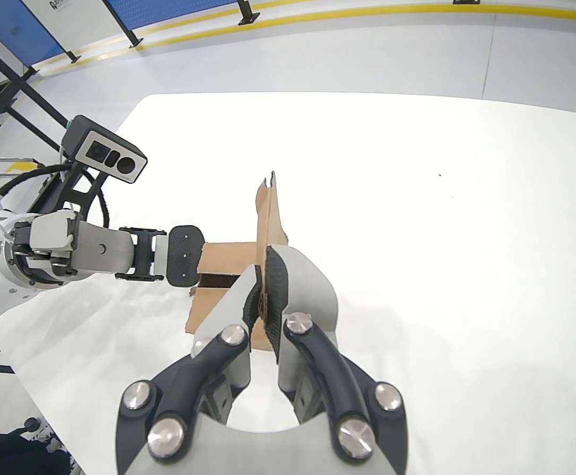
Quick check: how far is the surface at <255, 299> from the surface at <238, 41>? 1789 millimeters
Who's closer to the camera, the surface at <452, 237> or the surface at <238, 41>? the surface at <452, 237>
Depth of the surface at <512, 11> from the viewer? 1088 millimeters
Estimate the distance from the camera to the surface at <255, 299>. 103 millimeters
